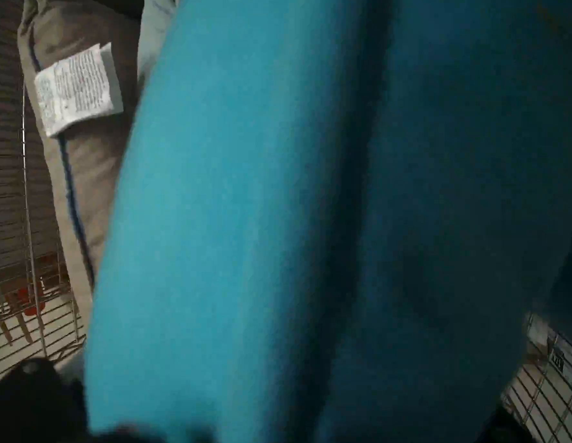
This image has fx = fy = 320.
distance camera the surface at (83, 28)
22 cm.

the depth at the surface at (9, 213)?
55 cm.

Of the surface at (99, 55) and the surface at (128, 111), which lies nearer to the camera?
The surface at (99, 55).

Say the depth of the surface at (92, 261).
26 cm.

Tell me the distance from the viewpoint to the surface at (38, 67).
21 cm.

